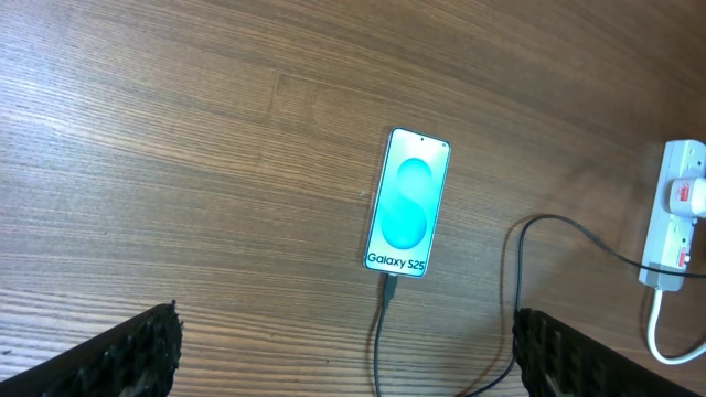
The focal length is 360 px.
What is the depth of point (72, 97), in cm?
28.2
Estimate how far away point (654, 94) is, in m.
0.492
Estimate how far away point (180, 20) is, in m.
0.304
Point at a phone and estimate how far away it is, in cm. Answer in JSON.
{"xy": [415, 165], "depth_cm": 36.9}
